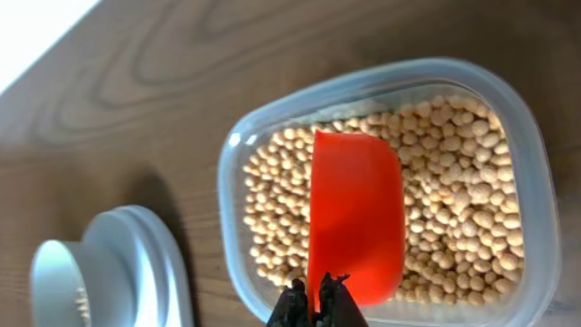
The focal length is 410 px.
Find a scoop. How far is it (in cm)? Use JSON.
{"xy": [355, 183], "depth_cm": 13.1}
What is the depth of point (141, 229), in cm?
35.9
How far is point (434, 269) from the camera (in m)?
0.19
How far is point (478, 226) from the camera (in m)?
0.17
